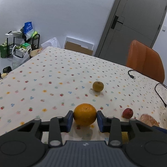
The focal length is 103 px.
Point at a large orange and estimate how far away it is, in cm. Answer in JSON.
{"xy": [85, 114], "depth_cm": 13.7}
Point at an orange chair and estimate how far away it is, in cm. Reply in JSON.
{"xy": [145, 61], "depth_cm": 63.9}
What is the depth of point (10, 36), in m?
1.236
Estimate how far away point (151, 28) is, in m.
1.230
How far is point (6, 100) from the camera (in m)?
0.153
